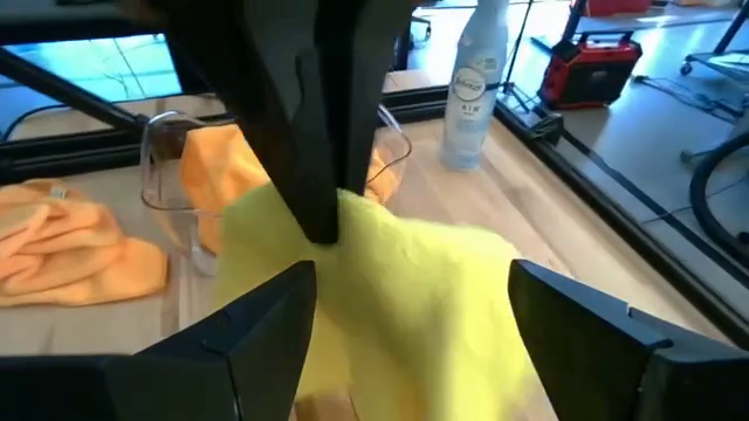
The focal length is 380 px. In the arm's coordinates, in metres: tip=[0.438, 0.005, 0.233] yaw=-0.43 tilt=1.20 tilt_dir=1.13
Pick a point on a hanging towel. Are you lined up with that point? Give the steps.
Hanging towel: at (386, 281)
Spot straight below the gripper: (418, 276)
Offset right in the image ≈ -0.009 m
Offset up in the image ≈ -0.002 m
Image right, in the arm's axes = (cos(yaw), sin(yaw)) = (cos(-0.43), sin(-0.43)) = (0.909, -0.417)
Image up, in the arm's axes = (-sin(yaw), cos(yaw)) = (0.417, 0.909)
Move = offset right * image right + offset up * image up = -0.009 * (0.909, -0.417) + (-0.002) * (0.417, 0.909) = (-0.009, 0.002) m
New position = tip + move = (0.438, 0.005) + (-0.009, 0.002) = (0.429, 0.007) m
Distance to move = sqrt((-0.009)^2 + 0.002^2) = 0.009 m
Lined up (within 0.02 m)? 0.009 < 0.02, so yes
